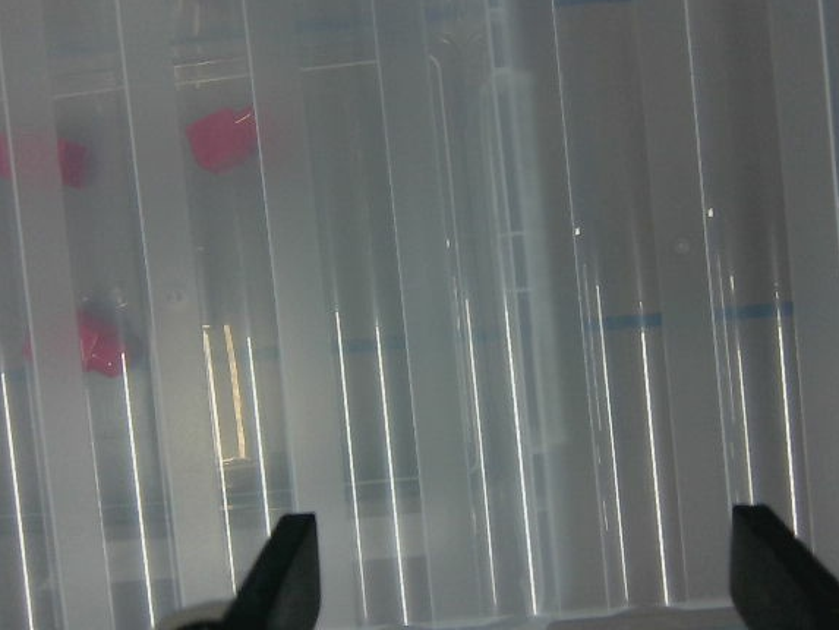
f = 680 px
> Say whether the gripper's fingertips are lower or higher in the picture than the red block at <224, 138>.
lower
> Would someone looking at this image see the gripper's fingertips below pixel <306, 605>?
no
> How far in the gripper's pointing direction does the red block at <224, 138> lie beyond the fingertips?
35.8 cm
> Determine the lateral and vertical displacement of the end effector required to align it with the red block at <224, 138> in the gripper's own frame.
19.4 cm left, 12.2 cm up
